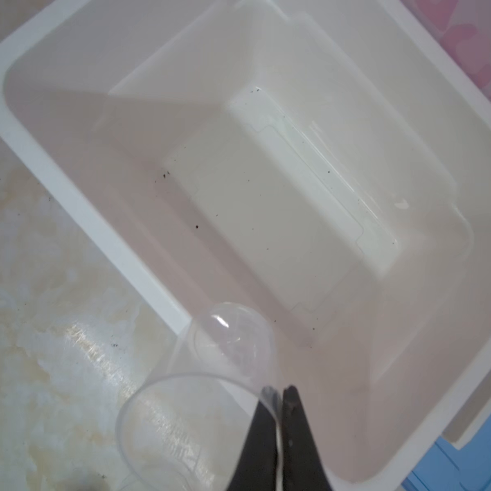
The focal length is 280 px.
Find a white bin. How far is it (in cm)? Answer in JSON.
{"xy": [277, 156], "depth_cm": 33.9}
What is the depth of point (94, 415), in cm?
30.1
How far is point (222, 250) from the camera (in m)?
0.324
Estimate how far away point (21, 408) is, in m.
0.295
